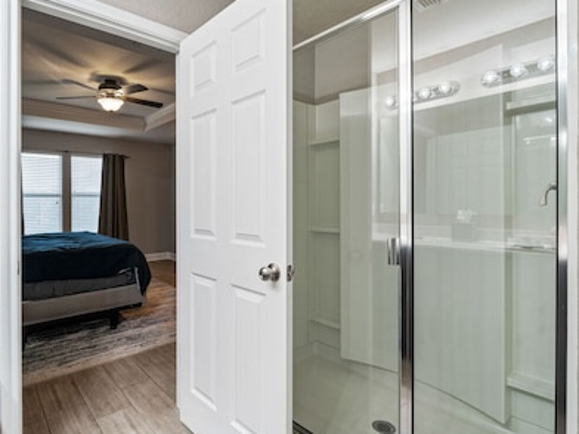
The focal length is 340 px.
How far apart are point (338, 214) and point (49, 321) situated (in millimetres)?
2638

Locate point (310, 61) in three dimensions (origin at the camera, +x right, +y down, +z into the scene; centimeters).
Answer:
(12, -102, 222)

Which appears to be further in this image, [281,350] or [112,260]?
[112,260]

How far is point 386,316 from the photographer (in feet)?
7.19

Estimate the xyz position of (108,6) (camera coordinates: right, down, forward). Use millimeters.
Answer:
(-854, -988, 1454)

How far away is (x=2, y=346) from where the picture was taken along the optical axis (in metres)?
1.25

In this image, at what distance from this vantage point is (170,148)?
22.9ft

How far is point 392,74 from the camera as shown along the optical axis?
194cm

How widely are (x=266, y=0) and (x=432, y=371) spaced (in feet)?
6.27

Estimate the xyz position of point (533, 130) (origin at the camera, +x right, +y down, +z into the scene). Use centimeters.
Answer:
(107, -40, 169)

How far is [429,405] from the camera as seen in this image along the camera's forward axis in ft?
6.08

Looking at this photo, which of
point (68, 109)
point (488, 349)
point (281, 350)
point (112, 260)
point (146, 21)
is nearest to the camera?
point (281, 350)

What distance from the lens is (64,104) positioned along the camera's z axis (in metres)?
4.24

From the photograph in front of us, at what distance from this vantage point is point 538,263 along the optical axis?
186 centimetres

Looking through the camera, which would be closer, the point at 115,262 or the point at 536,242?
the point at 536,242

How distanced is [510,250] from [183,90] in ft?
6.14

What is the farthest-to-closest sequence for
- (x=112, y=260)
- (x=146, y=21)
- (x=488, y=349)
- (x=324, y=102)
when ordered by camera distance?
(x=112, y=260)
(x=324, y=102)
(x=488, y=349)
(x=146, y=21)

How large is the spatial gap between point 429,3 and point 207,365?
195 cm

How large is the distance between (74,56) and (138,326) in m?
2.60

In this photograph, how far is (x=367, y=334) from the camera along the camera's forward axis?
2.35 metres

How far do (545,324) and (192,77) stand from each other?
206cm

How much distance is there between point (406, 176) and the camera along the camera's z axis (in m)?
1.59

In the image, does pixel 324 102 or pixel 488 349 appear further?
pixel 324 102
